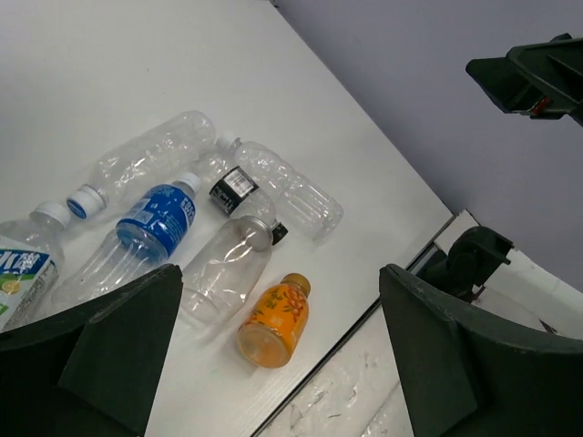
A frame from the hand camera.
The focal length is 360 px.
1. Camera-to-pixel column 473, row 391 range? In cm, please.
Approx. 7.1 centimeters.
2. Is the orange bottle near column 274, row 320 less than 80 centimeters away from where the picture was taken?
Yes.
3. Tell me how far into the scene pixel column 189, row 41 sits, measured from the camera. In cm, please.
Approx. 65.3 centimeters.
